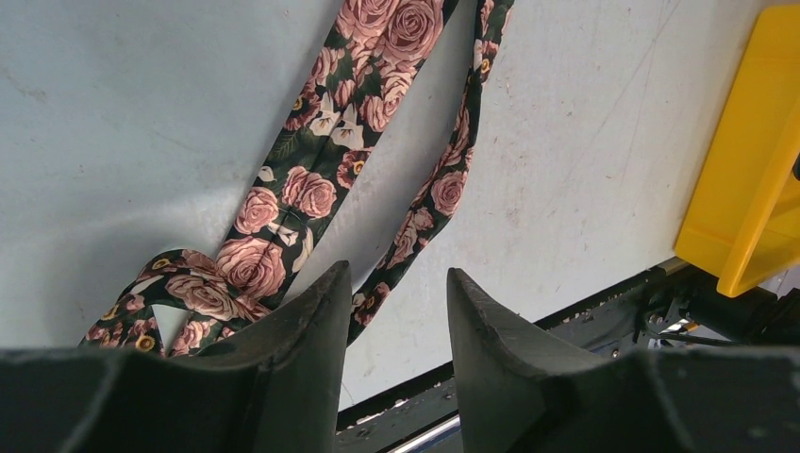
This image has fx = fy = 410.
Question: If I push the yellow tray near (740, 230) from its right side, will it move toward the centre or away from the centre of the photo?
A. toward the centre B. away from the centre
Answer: A

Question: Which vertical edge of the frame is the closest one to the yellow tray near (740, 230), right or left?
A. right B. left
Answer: A

